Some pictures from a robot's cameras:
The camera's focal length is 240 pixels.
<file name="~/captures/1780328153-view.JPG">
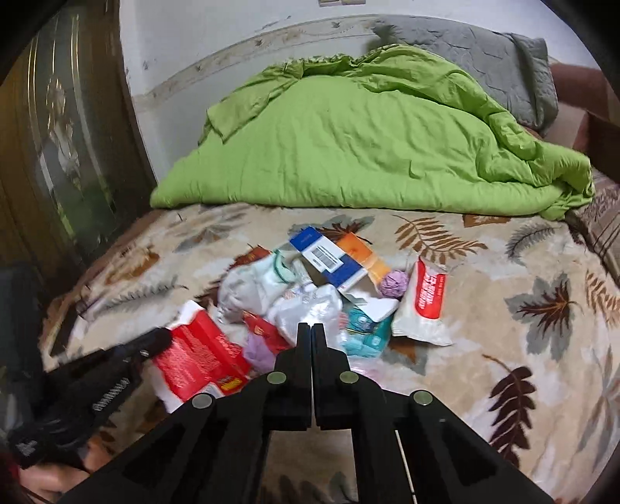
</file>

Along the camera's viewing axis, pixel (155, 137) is 89.6cm out.
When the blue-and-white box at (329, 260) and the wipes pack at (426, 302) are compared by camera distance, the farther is the blue-and-white box.
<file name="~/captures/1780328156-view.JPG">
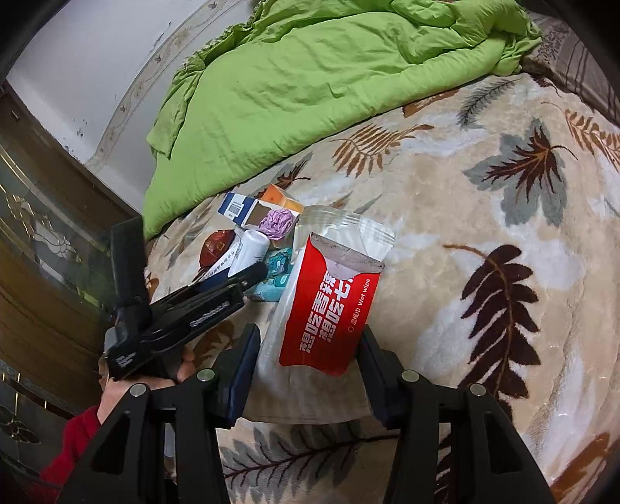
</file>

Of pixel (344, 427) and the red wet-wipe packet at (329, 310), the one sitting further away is pixel (344, 427).
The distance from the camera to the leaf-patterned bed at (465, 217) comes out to 16.0cm.
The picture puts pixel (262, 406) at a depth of 9.9cm.
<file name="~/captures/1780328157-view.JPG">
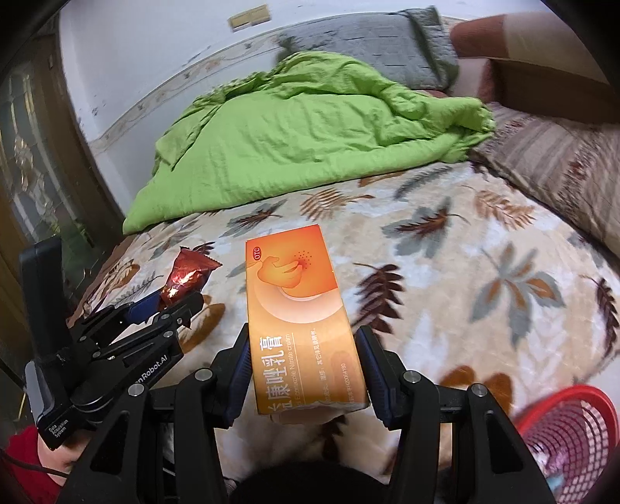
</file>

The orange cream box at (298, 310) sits 10.8cm from the camera.
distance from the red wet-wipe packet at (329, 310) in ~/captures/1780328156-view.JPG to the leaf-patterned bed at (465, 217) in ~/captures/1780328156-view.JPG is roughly 14.5cm
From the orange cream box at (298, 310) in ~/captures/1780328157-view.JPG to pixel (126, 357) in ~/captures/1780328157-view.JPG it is 10.8cm.
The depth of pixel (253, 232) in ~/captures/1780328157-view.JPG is 46.6cm.
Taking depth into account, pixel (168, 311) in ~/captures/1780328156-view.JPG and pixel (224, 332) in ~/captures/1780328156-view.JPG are 10.7cm apart.
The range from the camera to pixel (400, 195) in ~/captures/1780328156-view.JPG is 20.5cm.
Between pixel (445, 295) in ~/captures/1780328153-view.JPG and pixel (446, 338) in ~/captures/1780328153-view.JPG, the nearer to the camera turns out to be pixel (446, 338) in ~/captures/1780328153-view.JPG.
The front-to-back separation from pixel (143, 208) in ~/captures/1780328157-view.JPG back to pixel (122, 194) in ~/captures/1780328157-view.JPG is 34.1cm.
